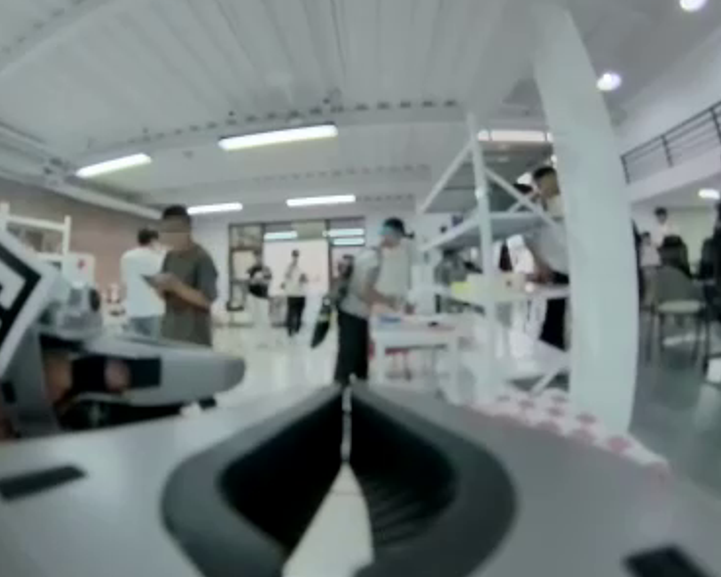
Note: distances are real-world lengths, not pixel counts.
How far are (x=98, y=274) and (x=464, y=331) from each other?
5354mm

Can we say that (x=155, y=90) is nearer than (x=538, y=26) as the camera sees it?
No

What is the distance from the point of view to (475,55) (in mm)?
1915

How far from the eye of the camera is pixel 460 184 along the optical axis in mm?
2201

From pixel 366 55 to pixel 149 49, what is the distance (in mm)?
1770

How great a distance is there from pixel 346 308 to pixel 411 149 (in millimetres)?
2810

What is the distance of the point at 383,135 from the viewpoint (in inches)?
133.93

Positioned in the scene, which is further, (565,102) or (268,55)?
(268,55)

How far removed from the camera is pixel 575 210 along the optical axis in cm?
123.7

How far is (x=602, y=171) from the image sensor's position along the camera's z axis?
1121 mm

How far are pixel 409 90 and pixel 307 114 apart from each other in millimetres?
1110

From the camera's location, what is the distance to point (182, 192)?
429.5 centimetres

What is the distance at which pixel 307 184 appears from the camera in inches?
171.22

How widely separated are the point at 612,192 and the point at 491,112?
1.680m

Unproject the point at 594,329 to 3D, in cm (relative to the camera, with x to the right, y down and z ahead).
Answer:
(108.2, 22.2, 117.8)

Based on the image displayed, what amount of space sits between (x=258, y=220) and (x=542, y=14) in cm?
430.1

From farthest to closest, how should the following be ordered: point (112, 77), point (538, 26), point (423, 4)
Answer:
1. point (112, 77)
2. point (423, 4)
3. point (538, 26)

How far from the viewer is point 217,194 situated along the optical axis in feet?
14.139

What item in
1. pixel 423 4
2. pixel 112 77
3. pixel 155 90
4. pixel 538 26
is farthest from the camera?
pixel 155 90

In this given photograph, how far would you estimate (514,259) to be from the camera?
6.351m

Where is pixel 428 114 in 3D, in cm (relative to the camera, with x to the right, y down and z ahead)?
(73.9, -179.0, 268.4)

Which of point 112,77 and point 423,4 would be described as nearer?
point 423,4

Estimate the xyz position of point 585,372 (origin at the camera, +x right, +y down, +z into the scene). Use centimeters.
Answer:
(108.6, 43.9, 124.4)
